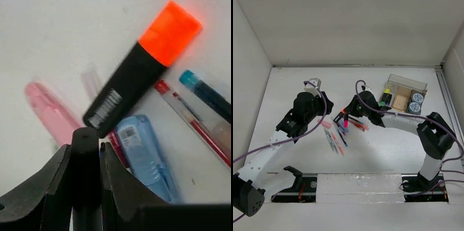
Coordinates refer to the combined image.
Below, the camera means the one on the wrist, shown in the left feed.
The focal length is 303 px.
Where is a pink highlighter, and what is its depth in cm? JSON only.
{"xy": [85, 192], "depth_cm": 12.9}
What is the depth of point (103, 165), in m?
0.110
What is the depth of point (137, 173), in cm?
20.9
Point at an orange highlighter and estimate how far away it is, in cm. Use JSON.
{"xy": [139, 71], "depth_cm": 19.4}
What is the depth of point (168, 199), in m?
0.203
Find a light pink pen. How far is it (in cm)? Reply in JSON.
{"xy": [47, 109], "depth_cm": 27.1}
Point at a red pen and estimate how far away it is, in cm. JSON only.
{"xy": [211, 146], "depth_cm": 18.7}
